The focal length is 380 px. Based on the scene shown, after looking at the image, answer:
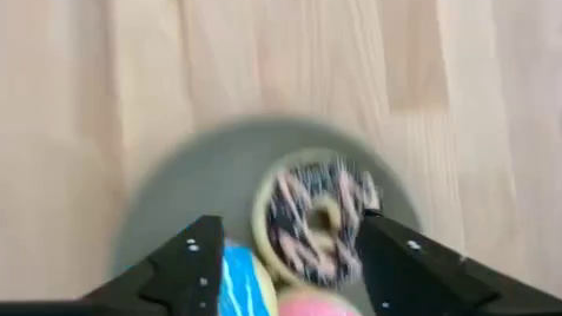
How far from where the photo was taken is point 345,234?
0.24 meters

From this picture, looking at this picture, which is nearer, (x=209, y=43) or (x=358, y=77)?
(x=209, y=43)

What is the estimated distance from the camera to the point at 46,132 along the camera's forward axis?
0.23m

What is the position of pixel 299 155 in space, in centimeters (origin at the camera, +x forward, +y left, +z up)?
(26.4, -1.2, 0.2)

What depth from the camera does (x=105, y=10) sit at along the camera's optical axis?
0.24m

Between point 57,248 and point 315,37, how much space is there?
222mm

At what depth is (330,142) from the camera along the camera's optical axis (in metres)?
0.27

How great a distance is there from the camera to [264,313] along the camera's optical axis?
0.20 metres

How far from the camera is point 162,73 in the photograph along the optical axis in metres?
0.25

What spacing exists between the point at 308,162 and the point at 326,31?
4.00 inches

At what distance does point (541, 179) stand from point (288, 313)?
22.9 centimetres

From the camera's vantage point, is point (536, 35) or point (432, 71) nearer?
point (432, 71)

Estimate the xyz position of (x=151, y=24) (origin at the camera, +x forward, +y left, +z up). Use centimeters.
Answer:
(24.9, 8.7, 9.0)

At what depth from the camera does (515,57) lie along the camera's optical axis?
31.2 cm

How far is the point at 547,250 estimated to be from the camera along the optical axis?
30.5 centimetres

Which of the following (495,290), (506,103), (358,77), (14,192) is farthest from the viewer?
(506,103)

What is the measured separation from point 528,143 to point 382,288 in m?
0.28

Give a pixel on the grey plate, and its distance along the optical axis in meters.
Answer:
[193,180], 0.245 meters
